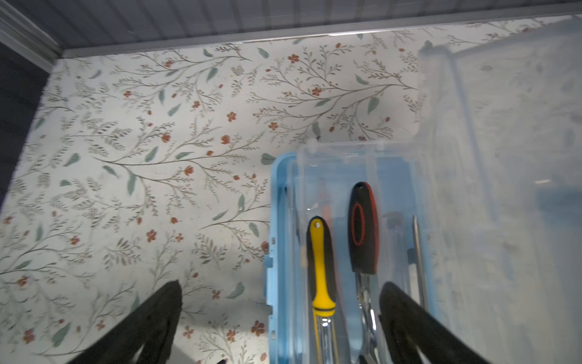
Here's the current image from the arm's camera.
(1) What's the depth of the surface at column 229, row 286 in this frame? Answer in m. Answer in JSON.
Solution: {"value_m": 0.276}
(2) I want to know how far the surface at column 180, row 71 is from the camera. Answer in m. Answer in JSON.
Solution: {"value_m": 0.381}
(3) From the viewpoint of this shot, is the surface at column 240, row 282 under 0.7 metres away? Answer in JSON.
Solution: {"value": true}
(4) What is the Euclidean distance between the surface at column 180, row 71 and the surface at column 110, row 80? Answer in m. Answer in JSON.
Solution: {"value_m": 0.144}
(5) how far away is the surface at column 240, row 282 from the surface at column 244, row 119
Answer in m. Answer in JSON.
Solution: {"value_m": 0.233}
